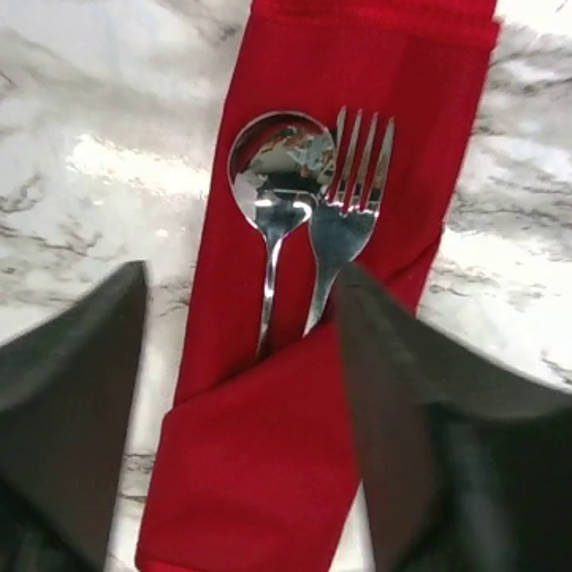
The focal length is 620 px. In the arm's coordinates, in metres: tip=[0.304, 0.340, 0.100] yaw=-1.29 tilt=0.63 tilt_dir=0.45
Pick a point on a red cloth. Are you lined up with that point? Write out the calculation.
Red cloth: pixel (252, 490)
Where the gripper would land if lowered vertically: (270, 206)
Gap right in the picture ≈ -0.008 m
Gap up in the picture ≈ -0.116 m
Picture right, in the arm's axes = (cos(yaw), sin(yaw)) = (cos(-1.29), sin(-1.29)) = (0.277, -0.961)
Picture up, in the arm's axes = (-sin(yaw), cos(yaw)) = (0.961, 0.277)
Move = gap right × picture right + gap up × picture up = -0.008 × (0.277, -0.961) + (-0.116) × (0.961, 0.277) = (-0.114, -0.024) m
Target = tip + move = (0.304, 0.340) + (-0.114, -0.024) = (0.190, 0.316) m
Length of the move = √((-0.114)² + (-0.024)²) = 0.116 m
Lined up (within 0.02 m)? 0.116 ≥ 0.02, so no
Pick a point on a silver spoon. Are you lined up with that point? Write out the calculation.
Silver spoon: pixel (284, 152)
Where the gripper would land if lowered vertically: (270, 206)
Gap right in the picture ≈ 0.005 m
Gap up in the picture ≈ 0.018 m
Picture right, in the arm's axes = (cos(yaw), sin(yaw)) = (cos(-1.29), sin(-1.29)) = (0.277, -0.961)
Picture up, in the arm's axes = (-sin(yaw), cos(yaw)) = (0.961, 0.277)
Move = gap right × picture right + gap up × picture up = 0.005 × (0.277, -0.961) + 0.018 × (0.961, 0.277) = (0.019, 0.000) m
Target = tip + move = (0.304, 0.340) + (0.019, 0.000) = (0.323, 0.340) m
Length of the move = √(0.019² + 0.000²) = 0.019 m
Lined up (within 0.02 m)? 0.019 < 0.02, so yes
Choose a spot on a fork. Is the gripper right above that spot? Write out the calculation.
Fork: pixel (344, 221)
Where the gripper would land if lowered vertically: (270, 206)
Gap right in the picture ≈ 0.026 m
Gap up in the picture ≈ -0.005 m
Picture right, in the arm's axes = (cos(yaw), sin(yaw)) = (cos(-1.29), sin(-1.29)) = (0.277, -0.961)
Picture up, in the arm's axes = (-sin(yaw), cos(yaw)) = (0.961, 0.277)
Move = gap right × picture right + gap up × picture up = 0.026 × (0.277, -0.961) + (-0.005) × (0.961, 0.277) = (0.002, -0.026) m
Target = tip + move = (0.304, 0.340) + (0.002, -0.026) = (0.306, 0.314) m
Length of the move = √(0.002² + (-0.026)²) = 0.026 m
Lined up (within 0.02 m)? 0.026 ≥ 0.02, so no
